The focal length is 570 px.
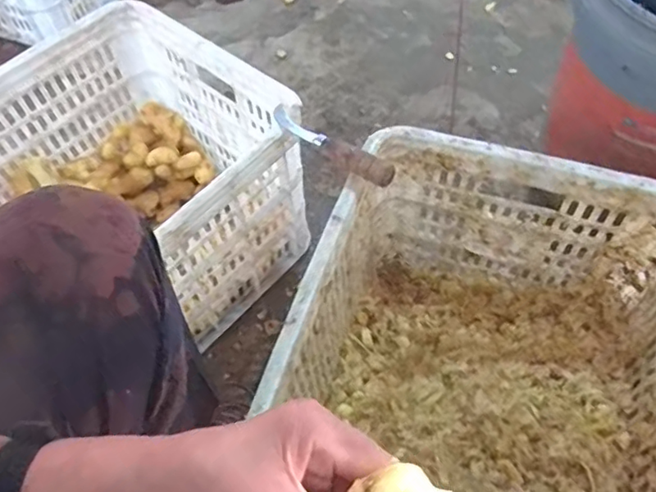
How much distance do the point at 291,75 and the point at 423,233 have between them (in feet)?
1.58

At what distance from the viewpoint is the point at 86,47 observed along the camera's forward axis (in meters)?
0.77

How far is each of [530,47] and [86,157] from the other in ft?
2.73

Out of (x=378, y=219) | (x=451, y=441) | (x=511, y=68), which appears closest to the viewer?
(x=451, y=441)

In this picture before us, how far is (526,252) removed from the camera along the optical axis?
0.72 metres

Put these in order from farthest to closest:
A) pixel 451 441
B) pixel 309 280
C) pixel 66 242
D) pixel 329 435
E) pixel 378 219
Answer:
pixel 378 219 → pixel 451 441 → pixel 309 280 → pixel 66 242 → pixel 329 435

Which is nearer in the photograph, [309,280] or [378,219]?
[309,280]

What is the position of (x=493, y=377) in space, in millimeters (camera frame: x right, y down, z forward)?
(192, 153, 658)

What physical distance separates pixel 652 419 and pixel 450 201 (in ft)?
1.03

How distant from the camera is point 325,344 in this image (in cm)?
64.8

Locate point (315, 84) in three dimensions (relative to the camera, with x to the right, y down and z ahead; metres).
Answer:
(-0.024, -0.306, 1.072)

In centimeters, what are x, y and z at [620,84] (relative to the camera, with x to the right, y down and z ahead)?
(33.5, -18.5, 64.9)

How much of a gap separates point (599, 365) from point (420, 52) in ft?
2.30

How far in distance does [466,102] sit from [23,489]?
0.92 metres

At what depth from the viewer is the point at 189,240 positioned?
0.64 m

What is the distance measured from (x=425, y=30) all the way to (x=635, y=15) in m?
0.58

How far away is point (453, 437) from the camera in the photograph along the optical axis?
633 millimetres

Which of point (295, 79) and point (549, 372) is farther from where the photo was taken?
point (295, 79)

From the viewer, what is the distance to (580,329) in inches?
27.12

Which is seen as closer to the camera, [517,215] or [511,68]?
[517,215]

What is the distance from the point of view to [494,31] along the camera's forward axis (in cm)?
111.4

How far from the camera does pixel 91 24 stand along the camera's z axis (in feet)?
2.48

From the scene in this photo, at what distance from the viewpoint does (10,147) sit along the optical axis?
773mm
